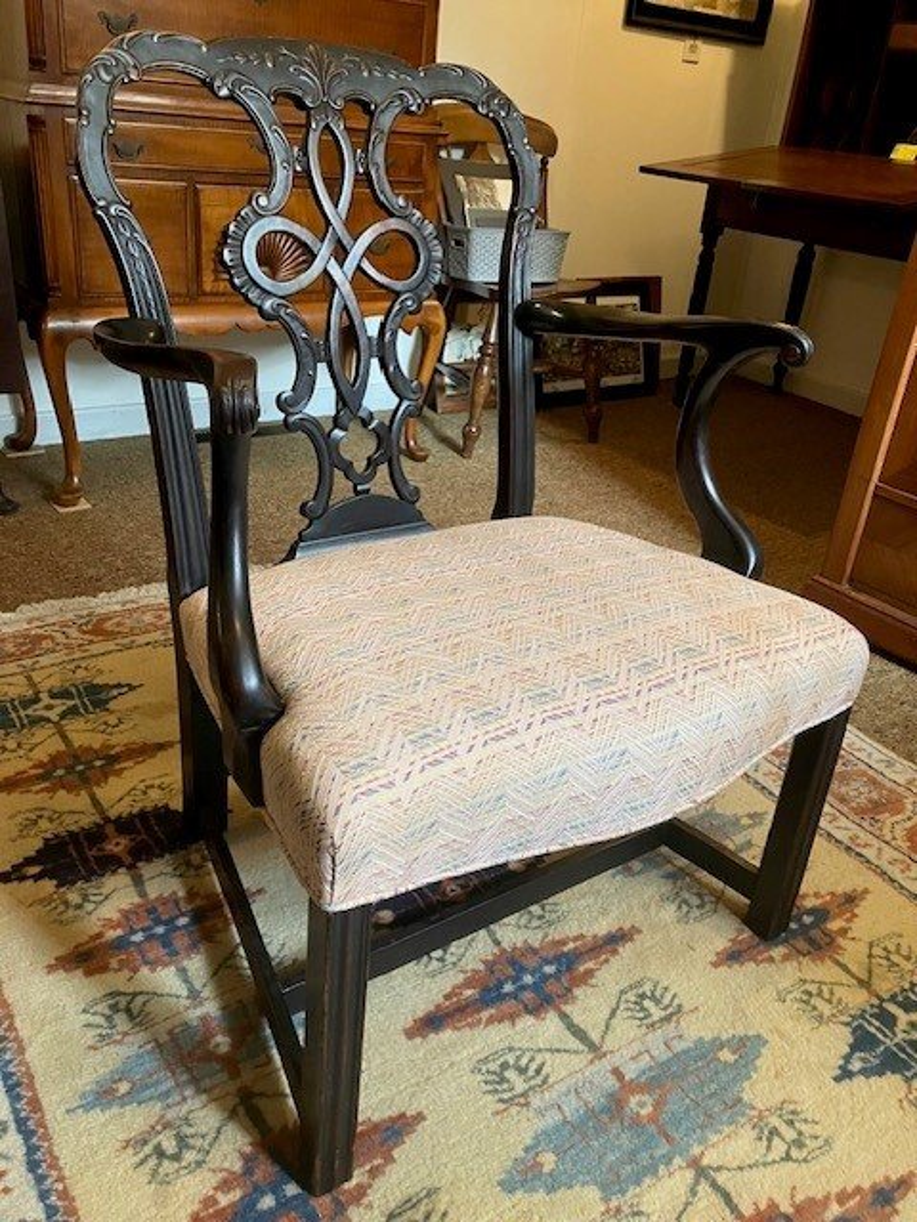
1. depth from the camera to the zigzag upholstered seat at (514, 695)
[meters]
Its depth is about 1.2 metres.
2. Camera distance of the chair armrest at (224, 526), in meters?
It's roughly 1.2 metres from the lens.
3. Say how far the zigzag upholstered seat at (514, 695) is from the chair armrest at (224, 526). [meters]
Around 0.3 metres, point to point.
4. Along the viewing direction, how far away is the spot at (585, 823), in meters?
Roughly 1.2 metres.
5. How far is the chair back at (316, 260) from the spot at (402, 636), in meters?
0.4 metres or so.
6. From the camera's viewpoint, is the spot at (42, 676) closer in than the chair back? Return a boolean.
False
